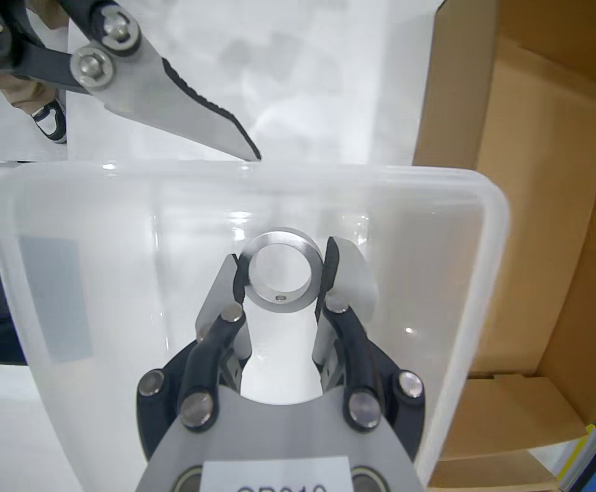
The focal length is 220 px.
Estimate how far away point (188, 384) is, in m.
0.061
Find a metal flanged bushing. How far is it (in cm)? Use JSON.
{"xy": [272, 299], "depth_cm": 12.5}
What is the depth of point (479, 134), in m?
0.106
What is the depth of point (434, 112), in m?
0.138
